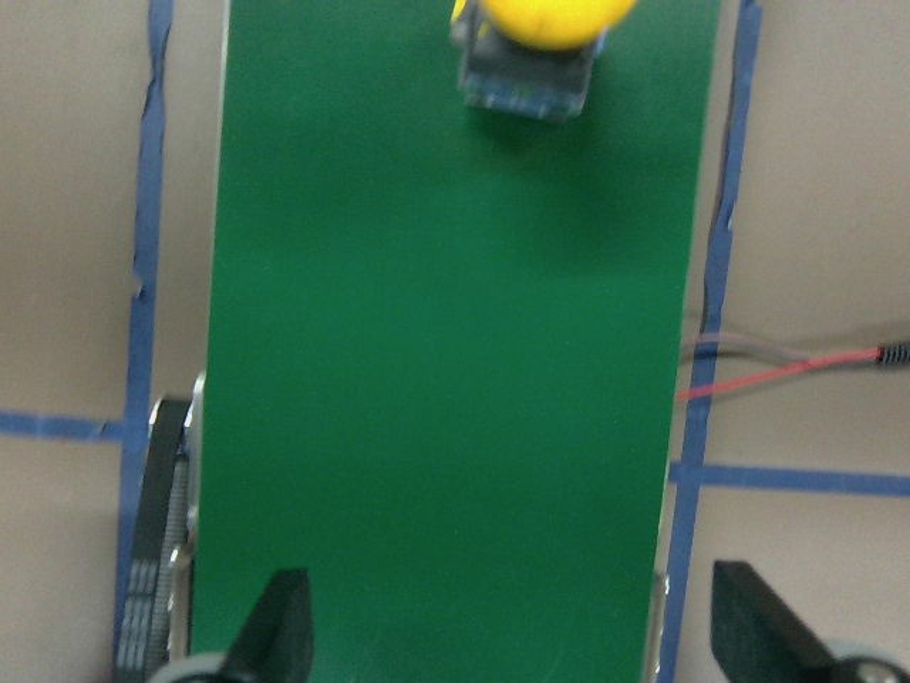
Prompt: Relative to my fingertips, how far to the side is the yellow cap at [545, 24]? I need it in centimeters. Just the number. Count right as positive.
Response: 0.7

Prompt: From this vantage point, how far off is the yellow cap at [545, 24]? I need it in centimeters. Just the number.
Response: 14.5

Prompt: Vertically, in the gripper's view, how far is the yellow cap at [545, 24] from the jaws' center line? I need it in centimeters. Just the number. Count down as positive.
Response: -12.8

